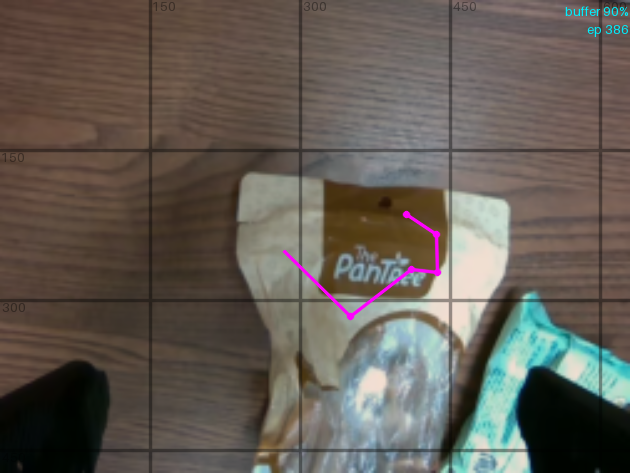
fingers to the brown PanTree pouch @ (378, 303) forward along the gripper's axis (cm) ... 11.9
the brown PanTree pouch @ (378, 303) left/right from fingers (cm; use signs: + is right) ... 3.9
